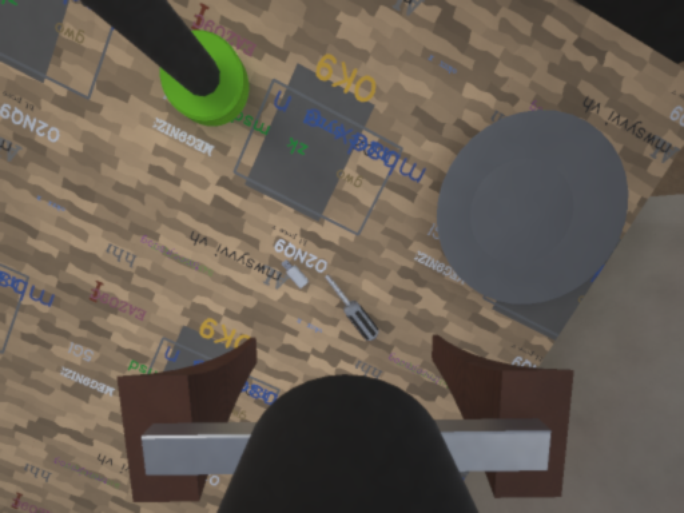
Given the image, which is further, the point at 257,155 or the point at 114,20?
the point at 257,155

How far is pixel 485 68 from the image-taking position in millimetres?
288

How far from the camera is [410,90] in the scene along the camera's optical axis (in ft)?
0.96

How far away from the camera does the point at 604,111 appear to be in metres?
0.29

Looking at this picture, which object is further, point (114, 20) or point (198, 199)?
point (198, 199)

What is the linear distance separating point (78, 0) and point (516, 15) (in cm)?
48.3

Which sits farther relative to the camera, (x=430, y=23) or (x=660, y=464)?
(x=660, y=464)

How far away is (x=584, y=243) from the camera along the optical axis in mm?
305

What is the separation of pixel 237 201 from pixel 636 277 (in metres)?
0.74

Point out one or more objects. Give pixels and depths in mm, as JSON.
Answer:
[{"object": "plate", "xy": [532, 206], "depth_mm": 306}, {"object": "plug", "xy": [295, 274], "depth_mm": 311}, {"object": "screwdriver", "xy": [356, 314], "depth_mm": 306}]

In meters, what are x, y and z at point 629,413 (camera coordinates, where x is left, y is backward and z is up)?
(-0.476, -0.418, -0.259)

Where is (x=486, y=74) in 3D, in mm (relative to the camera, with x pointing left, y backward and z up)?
(-166, -289, 208)

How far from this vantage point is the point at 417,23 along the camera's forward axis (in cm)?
28.2

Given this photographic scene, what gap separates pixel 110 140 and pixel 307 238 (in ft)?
0.84

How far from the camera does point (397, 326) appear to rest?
0.33 metres

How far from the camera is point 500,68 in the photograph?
0.946 ft

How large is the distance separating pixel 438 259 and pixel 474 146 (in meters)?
0.14

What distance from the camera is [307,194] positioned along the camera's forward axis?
1.008ft
